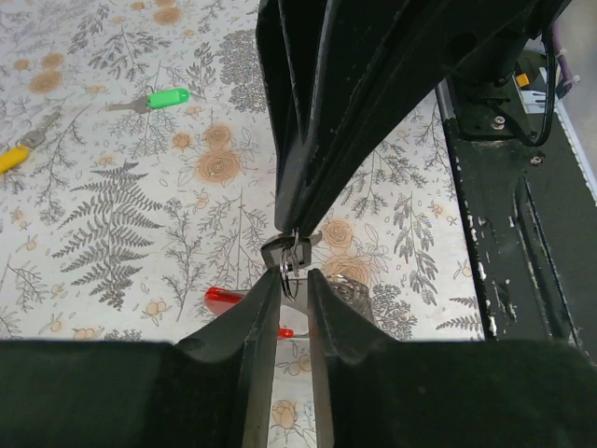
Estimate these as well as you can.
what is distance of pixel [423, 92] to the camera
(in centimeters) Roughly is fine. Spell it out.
Ten centimetres.

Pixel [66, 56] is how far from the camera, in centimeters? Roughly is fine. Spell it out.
Forty-six centimetres.

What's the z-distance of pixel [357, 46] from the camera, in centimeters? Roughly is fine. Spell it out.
Nine centimetres.

